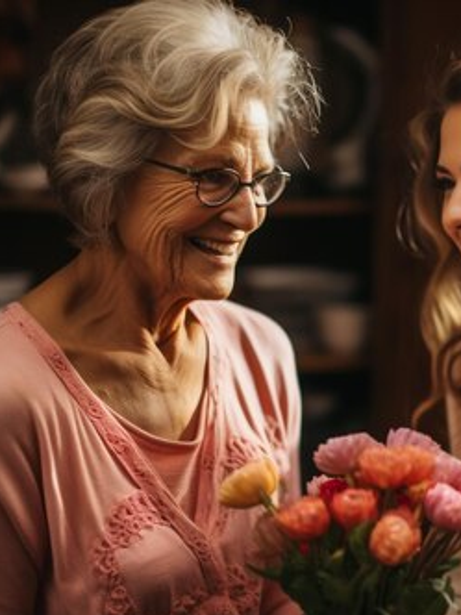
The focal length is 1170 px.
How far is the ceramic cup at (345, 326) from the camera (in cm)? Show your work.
Edges: (343, 302), (343, 357)
Physical span ≈ 13.7 cm
Apparent span = 357 − 302 = 55 px
Distance from the camera = focal length × physical span / apparent span = 1170 × 13.7 / 55 = 291.4 cm
